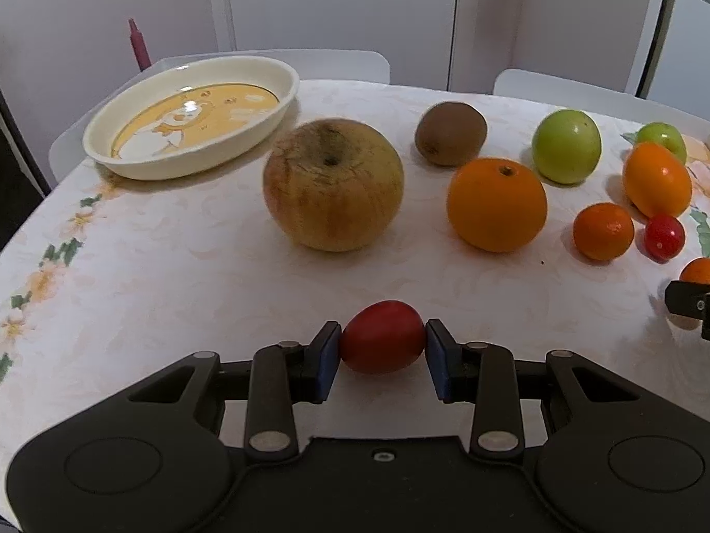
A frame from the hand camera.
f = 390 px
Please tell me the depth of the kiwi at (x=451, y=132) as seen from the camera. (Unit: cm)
25.6 centimeters
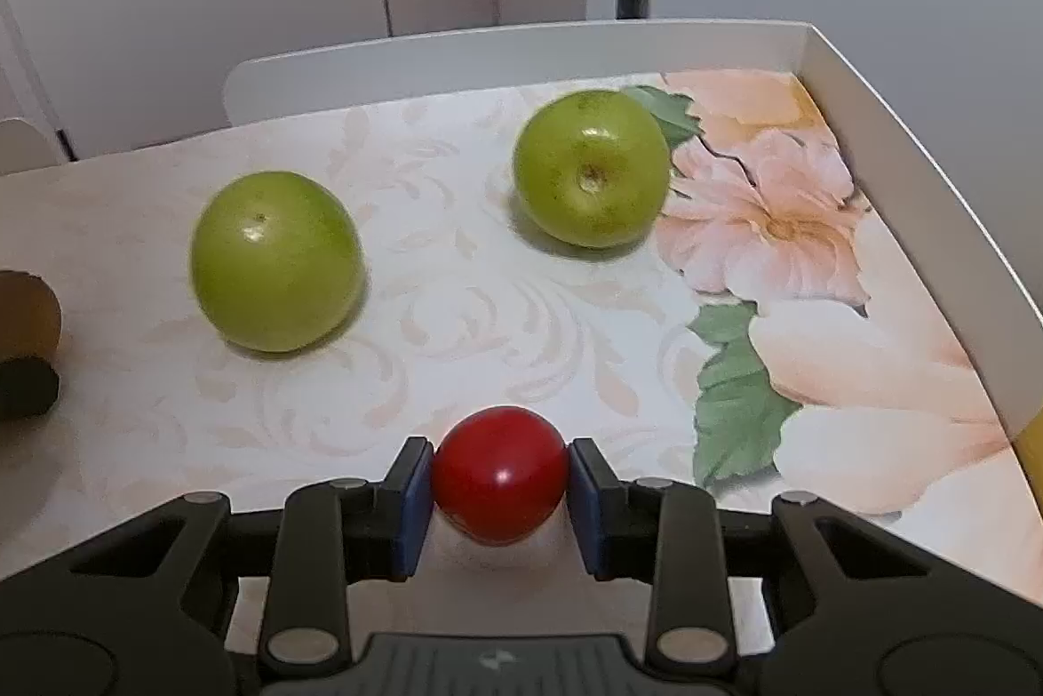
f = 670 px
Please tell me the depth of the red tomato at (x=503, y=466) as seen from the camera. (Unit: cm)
12.8 centimeters
